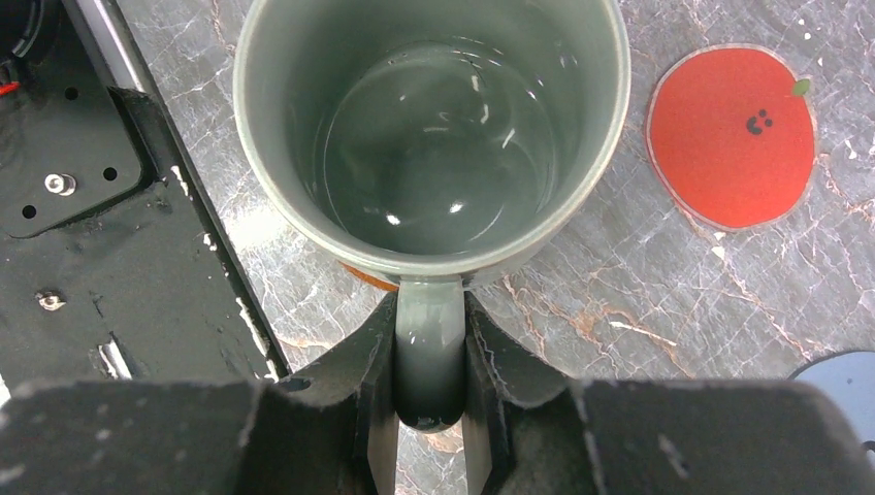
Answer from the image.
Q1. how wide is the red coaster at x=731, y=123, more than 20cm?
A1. No.

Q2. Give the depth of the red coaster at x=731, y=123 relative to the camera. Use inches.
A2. Approx. 8.3in.

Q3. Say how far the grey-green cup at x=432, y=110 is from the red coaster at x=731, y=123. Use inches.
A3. Approx. 5.9in.

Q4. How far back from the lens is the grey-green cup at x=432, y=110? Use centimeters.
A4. Approx. 15.8cm.

